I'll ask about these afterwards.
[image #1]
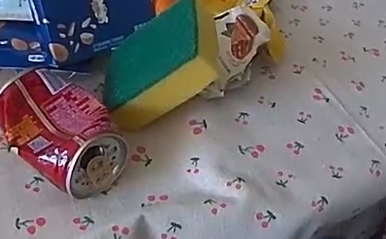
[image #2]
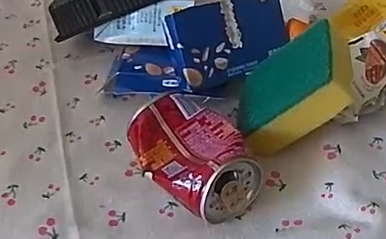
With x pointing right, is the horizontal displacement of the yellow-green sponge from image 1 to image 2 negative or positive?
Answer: Positive
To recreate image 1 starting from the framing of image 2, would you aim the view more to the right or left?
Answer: Right
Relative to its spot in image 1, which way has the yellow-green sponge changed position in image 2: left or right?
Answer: Right
